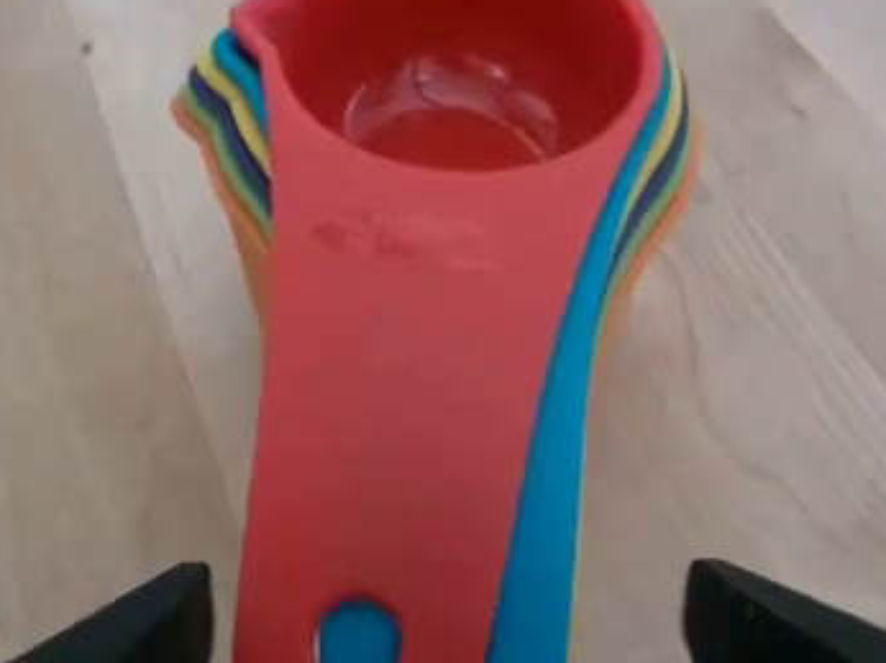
What is the two-direction offset between the gripper axis and the red cup located at (451, 93), in cm?
Right: 0.5 centimetres, up: 6.4 centimetres
